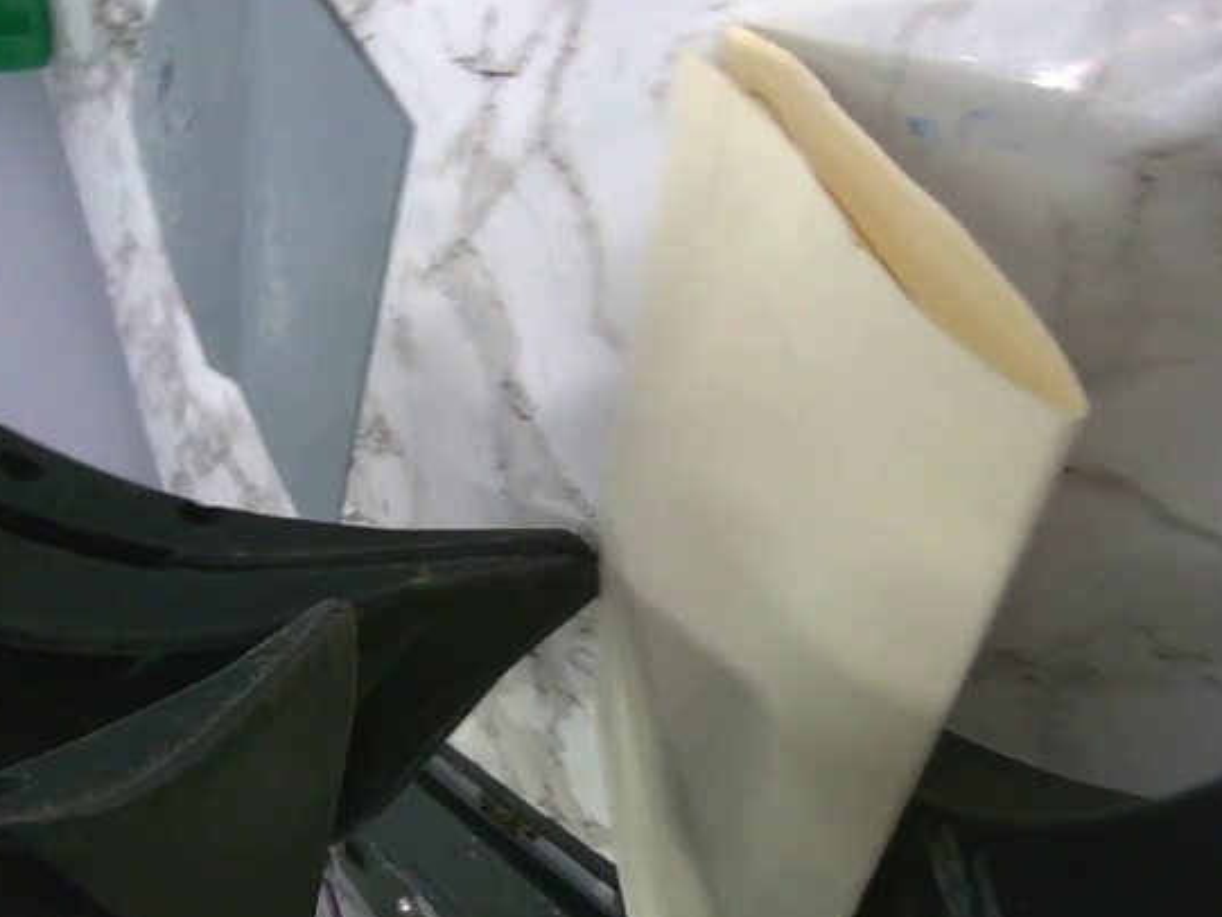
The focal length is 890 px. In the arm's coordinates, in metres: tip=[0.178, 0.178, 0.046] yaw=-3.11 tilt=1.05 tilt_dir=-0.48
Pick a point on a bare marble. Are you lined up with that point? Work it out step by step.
Bare marble: pixel (1087, 102)
Spot straight below the gripper: (646, 580)
Error right in the picture ≈ 0.057 m
Error up in the picture ≈ 0.079 m
Picture right, in the arm's axes = (cos(yaw), sin(yaw)) = (cos(-3.11), sin(-3.11)) = (-1.000, -0.032)
Picture up, in the arm's axes = (-sin(yaw), cos(yaw)) = (0.032, -1.000)
Move = error right * picture right + error up * picture up = 0.057 * (-1.000, -0.032) + 0.079 * (0.032, -1.000) = (-0.054, -0.081) m
Goal = tip + move = (0.178, 0.178) + (-0.054, -0.081) = (0.124, 0.097) m
Distance to move = sqrt((-0.054)^2 + (-0.081)^2) = 0.097 m
Lined up (within 0.02 m)? 0.097 >= 0.02, so no
